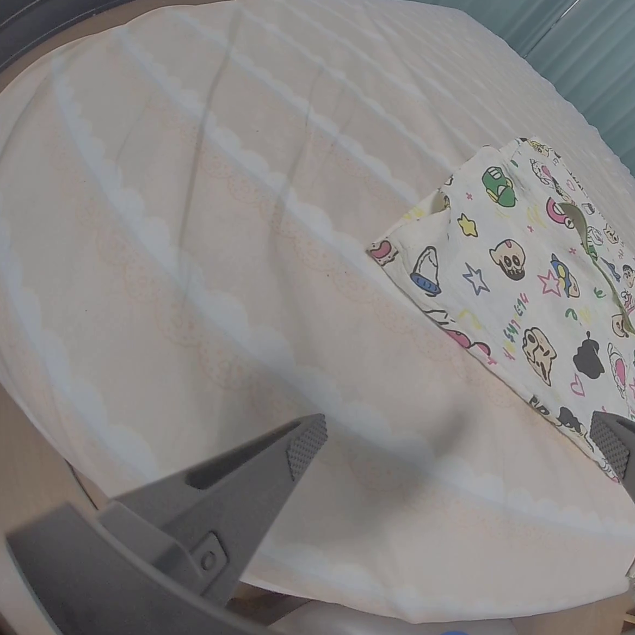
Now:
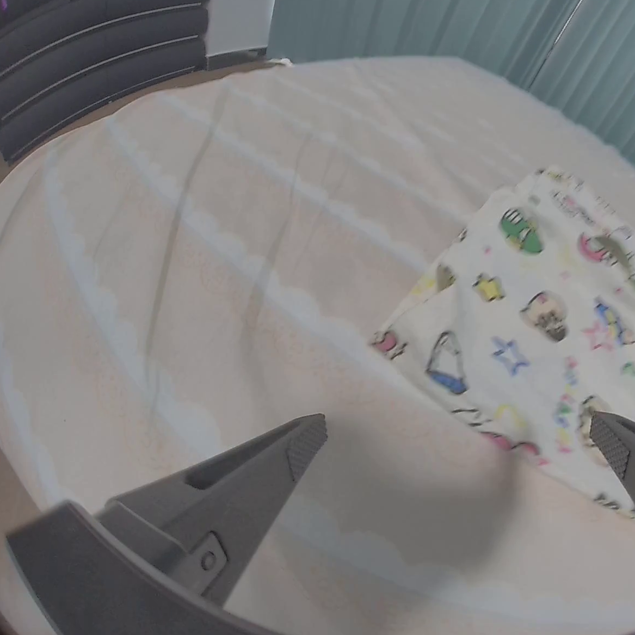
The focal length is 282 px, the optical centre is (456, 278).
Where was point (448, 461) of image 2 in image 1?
[425, 352]
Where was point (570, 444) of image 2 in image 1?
[514, 354]
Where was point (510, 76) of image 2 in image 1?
[510, 39]
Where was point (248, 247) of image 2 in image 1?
[270, 165]
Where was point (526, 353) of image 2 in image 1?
[488, 282]
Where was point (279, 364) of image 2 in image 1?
[299, 262]
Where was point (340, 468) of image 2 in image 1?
[345, 347]
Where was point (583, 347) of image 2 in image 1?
[535, 289]
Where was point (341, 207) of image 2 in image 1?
[349, 141]
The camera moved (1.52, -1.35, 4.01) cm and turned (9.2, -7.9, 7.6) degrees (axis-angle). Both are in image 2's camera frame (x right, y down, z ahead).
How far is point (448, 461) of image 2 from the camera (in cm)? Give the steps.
Match in image 1: (425, 352)
Lens distortion: too large to triangulate
Depth: about 11.5 cm
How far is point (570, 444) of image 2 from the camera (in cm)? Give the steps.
Match in image 1: (514, 354)
Lens distortion: too large to triangulate
Depth: about 14.0 cm
